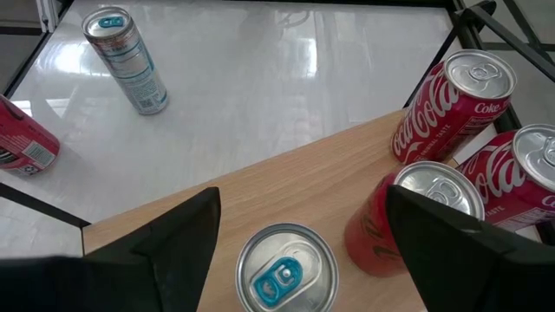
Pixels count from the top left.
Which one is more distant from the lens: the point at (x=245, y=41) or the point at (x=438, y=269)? The point at (x=245, y=41)
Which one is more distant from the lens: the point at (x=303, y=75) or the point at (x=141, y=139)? The point at (x=303, y=75)
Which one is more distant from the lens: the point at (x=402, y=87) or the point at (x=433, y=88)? The point at (x=402, y=87)
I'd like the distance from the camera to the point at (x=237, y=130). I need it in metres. About 0.399 m
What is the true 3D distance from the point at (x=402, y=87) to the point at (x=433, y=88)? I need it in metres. About 0.220 m
